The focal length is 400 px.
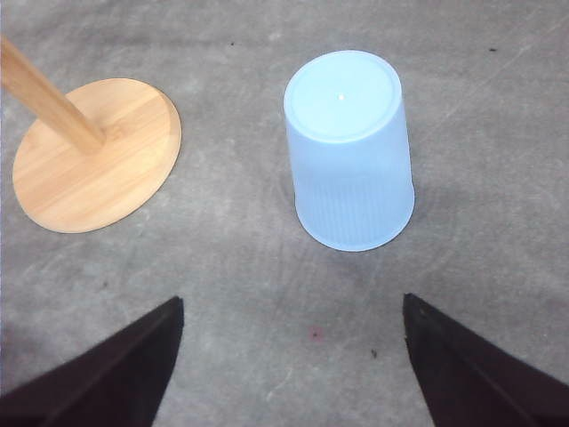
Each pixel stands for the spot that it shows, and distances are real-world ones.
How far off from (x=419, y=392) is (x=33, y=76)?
315 millimetres

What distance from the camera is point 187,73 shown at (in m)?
0.37

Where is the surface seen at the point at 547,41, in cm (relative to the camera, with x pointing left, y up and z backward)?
(-19.9, 13.4, -31.4)

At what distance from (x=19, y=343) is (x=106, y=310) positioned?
0.220ft

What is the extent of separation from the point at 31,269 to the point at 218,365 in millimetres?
171

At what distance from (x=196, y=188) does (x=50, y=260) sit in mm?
124

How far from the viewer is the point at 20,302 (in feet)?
0.98

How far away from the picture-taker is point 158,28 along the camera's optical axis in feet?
1.33

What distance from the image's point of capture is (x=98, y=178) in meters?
0.32

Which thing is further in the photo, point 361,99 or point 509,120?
point 509,120

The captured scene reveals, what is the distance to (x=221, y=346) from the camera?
0.850ft

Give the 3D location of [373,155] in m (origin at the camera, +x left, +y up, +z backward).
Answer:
(-0.039, 0.027, -0.192)

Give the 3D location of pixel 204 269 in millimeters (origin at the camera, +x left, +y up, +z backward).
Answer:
(62, -40, -284)

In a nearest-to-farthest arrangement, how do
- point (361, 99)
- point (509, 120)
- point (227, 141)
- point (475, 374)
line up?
point (475, 374)
point (361, 99)
point (509, 120)
point (227, 141)

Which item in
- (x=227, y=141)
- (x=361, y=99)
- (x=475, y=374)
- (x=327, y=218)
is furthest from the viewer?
(x=227, y=141)

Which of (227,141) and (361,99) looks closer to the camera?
(361,99)

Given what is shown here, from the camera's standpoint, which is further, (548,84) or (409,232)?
(548,84)

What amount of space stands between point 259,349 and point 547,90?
0.903ft

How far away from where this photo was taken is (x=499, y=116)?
0.29m

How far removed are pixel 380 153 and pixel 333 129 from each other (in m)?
0.03

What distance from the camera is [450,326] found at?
4.07 inches

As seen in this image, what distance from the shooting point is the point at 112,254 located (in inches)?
11.92

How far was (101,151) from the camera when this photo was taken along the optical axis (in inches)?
13.08
